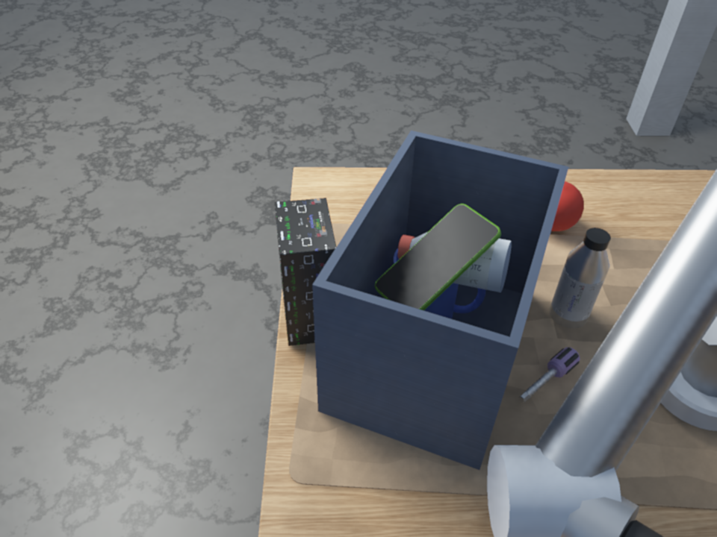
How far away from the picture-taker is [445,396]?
2.117 feet

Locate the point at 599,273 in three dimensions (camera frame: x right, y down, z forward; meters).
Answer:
(0.303, 0.006, 0.794)

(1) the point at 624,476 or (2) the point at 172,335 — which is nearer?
(1) the point at 624,476

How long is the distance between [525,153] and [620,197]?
4.463ft

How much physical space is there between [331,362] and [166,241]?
1447mm

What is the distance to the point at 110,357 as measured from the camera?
1665 mm

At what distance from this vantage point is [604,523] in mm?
544

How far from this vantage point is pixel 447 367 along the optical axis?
613mm

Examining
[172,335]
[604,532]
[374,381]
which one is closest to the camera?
[604,532]

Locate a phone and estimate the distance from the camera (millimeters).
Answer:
(438,258), 709 millimeters

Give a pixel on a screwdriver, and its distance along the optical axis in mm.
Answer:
(555, 369), 793 mm

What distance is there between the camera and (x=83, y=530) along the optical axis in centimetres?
133.9

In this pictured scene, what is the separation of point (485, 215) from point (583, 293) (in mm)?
162

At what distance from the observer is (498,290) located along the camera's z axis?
0.73 metres

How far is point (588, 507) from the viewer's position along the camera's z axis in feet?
1.82

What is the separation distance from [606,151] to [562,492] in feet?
6.91

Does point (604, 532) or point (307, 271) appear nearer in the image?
point (604, 532)

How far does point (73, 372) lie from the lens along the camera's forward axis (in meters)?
1.63

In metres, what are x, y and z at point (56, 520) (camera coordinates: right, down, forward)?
(-0.648, 0.540, 1.353)
